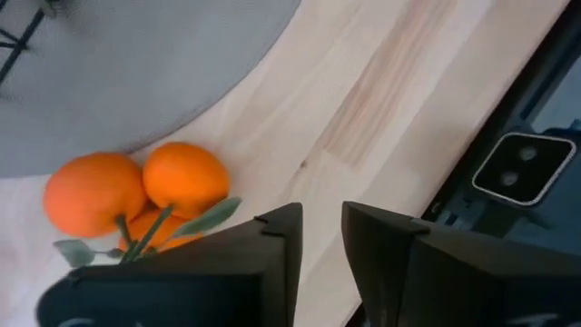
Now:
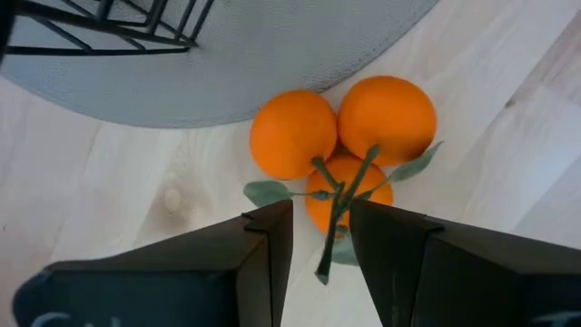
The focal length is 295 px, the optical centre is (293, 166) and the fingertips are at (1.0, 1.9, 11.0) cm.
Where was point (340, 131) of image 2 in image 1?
[145, 189]
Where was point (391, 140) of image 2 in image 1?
[183, 200]
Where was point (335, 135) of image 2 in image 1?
[139, 194]
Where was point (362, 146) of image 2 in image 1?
[160, 205]
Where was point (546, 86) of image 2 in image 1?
[328, 152]
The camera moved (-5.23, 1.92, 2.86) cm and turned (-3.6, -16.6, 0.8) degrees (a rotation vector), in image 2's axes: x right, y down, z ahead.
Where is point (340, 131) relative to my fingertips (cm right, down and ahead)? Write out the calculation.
In image 1: (145, 189)
Lens distortion: small
With the camera's turn undone = (145, 189) rotated by (3.6, 16.6, -0.8) degrees = (241, 170)
Disparity in x = 241 - 340 = -99 px
Pixels from centre = 241 - 293 = -52 px
Depth = (focal length * move right - pixels from centre * move ahead) / disparity = (295 * (-5.23) - (-52) * 2.86) / (-99) = (-1542.85 - (-148.72)) / (-99) = -1394.13 / (-99) = 14.1 cm
Right of the camera = (x - centre x) * depth / focal length = (340 - 293) * 14.1 / 295 = 2.2 cm
Down from the camera = (y - centre y) * depth / focal length = (131 - 166) * 14.1 / 295 = -1.7 cm
From the fingertips = (right, down, depth) - fingertips = (2.2, -1.7, 14.1) - (1.0, 1.9, 11.0) = (1.2, -3.6, 3.1) cm
Would the fingertips close on that exact spot? no
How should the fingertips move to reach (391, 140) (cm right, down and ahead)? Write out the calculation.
In image 1: (183, 200)
Lens distortion: small
With the camera's turn undone = (183, 200) rotated by (3.6, 16.6, -0.8) degrees = (274, 181)
Disparity in x = 274 - 391 = -117 px
Pixels from centre = 274 - 293 = -19 px
Depth = (focal length * move right - pixels from centre * move ahead) / disparity = (295 * (-5.23) - (-19) * 2.86) / (-117) = (-1542.85 - (-54.34)) / (-117) = -1488.51 / (-117) = 12.7 cm
Right of the camera = (x - centre x) * depth / focal length = (391 - 293) * 12.7 / 295 = 4.2 cm
Down from the camera = (y - centre y) * depth / focal length = (140 - 166) * 12.7 / 295 = -1.1 cm
From the fingertips = (right, down, depth) - fingertips = (4.2, -1.1, 12.7) - (1.0, 1.9, 11.0) = (3.2, -3.0, 1.7) cm
Would the fingertips close on that exact spot? no
